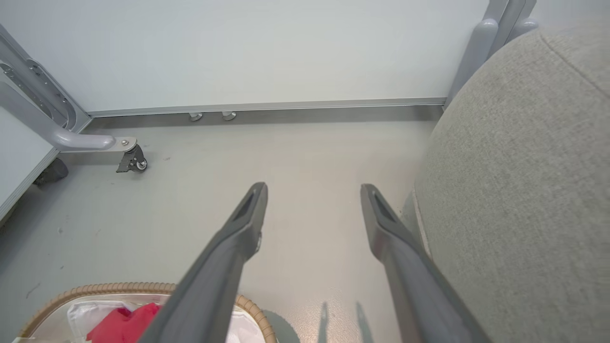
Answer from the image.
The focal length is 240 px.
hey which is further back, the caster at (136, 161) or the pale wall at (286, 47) the caster
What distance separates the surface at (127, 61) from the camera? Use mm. 482 mm
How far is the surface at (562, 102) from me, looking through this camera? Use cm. 14 cm
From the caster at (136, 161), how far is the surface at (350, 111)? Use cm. 52 cm
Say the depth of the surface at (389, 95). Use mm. 494 mm
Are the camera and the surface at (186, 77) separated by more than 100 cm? no
